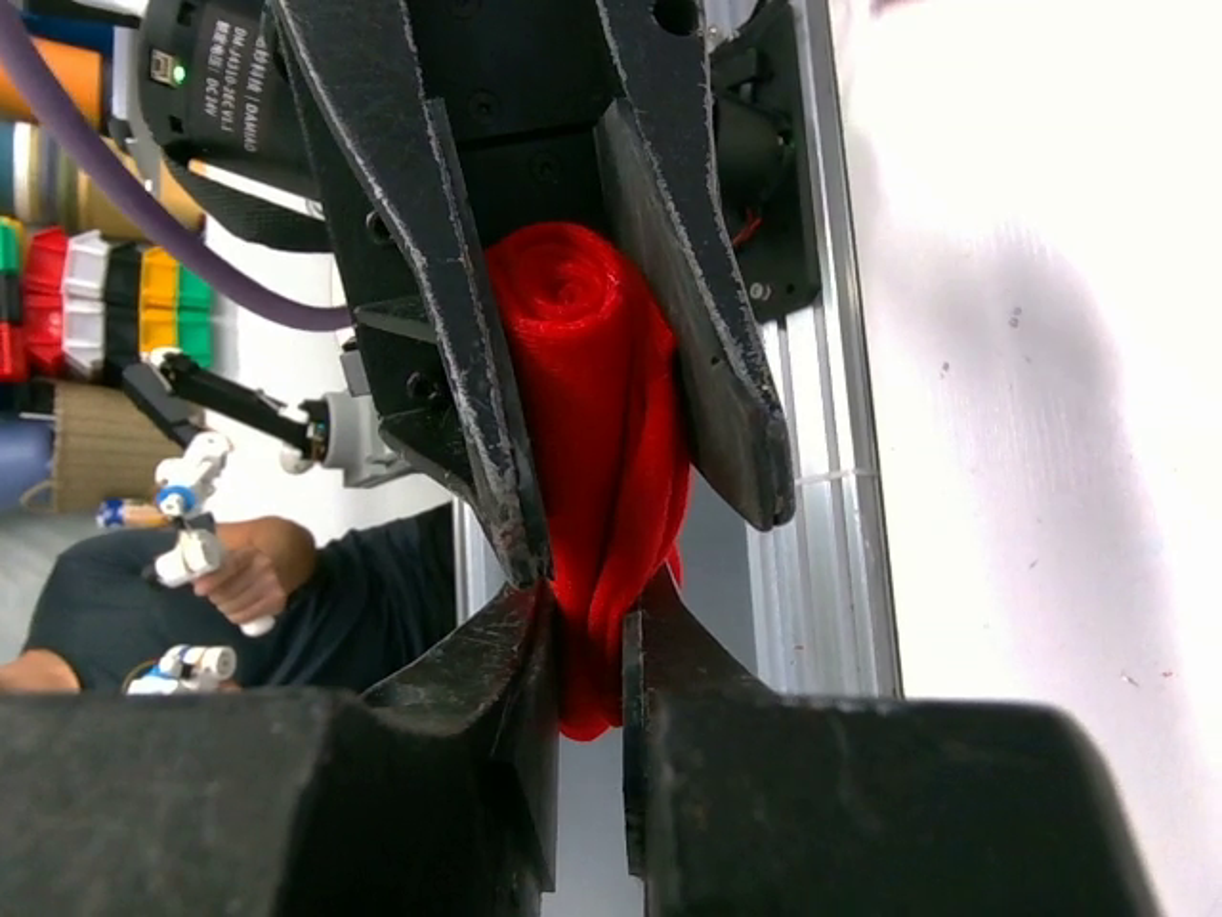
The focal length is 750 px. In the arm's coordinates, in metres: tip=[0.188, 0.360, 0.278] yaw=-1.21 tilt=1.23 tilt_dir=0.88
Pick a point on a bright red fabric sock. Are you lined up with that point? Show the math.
Bright red fabric sock: at (592, 342)
Going straight down, the gripper lands at: (1155, 532)
Gap right in the picture ≈ 0.048 m (measured in the arm's xy plane; from this camera angle, the point appears left of the landing spot)
Gap up in the picture ≈ 0.028 m
Picture right, in the arm's axes = (cos(yaw), sin(yaw)) = (cos(-1.21), sin(-1.21)) = (0.353, -0.936)
Picture up, in the arm's axes = (-sin(yaw), cos(yaw)) = (0.936, 0.353)
Move = gap right · picture right + gap up · picture up = 0.048 · (0.353, -0.936) + 0.028 · (0.936, 0.353) = (0.043, -0.035) m
New position = tip + move = (0.188, 0.360) + (0.043, -0.035) = (0.231, 0.325) m
Distance to move = √(0.043² + (-0.035)²) = 0.055 m
Lined up (within 0.02 m)? 0.055 ≥ 0.02, so no
